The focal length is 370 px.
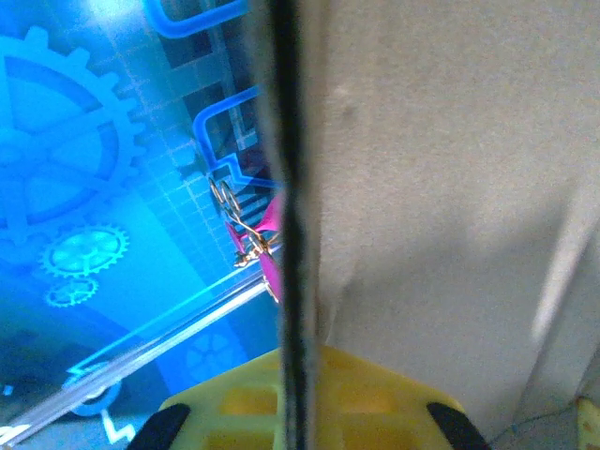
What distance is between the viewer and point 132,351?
86.5 cm

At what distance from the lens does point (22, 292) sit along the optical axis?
0.545m

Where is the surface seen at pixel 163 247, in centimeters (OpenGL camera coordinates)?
(-24.7, -3.3, -65.5)

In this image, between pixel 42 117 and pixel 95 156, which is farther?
pixel 95 156

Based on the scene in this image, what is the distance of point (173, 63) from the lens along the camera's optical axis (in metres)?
0.412

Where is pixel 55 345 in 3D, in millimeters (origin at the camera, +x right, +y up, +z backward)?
(-470, -223, -695)

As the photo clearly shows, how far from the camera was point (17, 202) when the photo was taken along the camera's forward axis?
43.4cm

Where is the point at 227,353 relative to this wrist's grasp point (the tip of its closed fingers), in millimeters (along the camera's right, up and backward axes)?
(-181, -270, -798)

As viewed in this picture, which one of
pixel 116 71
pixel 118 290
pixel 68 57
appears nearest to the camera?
pixel 68 57

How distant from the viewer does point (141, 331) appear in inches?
33.10

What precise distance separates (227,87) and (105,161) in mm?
181

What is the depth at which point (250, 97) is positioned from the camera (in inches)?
20.08

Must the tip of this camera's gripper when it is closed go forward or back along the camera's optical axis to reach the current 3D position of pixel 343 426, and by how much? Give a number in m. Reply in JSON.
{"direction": "back", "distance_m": 0.035}

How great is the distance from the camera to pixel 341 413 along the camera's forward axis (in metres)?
0.061

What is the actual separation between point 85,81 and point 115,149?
0.319 ft

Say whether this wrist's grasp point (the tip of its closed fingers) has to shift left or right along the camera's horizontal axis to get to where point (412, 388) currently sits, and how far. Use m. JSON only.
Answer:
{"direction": "right", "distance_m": 0.019}

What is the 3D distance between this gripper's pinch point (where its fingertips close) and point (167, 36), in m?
0.405

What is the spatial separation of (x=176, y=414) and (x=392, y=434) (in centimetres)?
3.5

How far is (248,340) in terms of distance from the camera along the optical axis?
0.907m

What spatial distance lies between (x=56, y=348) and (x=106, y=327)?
0.091 meters

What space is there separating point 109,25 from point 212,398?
0.400 metres

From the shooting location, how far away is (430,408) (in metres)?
0.061

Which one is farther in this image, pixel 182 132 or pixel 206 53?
pixel 182 132

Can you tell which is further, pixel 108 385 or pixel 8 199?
pixel 108 385

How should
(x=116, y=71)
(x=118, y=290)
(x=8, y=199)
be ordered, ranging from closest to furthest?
1. (x=116, y=71)
2. (x=8, y=199)
3. (x=118, y=290)

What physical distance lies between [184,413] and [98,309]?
736 millimetres

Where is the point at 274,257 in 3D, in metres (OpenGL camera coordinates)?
(-0.032, -0.034, -0.435)
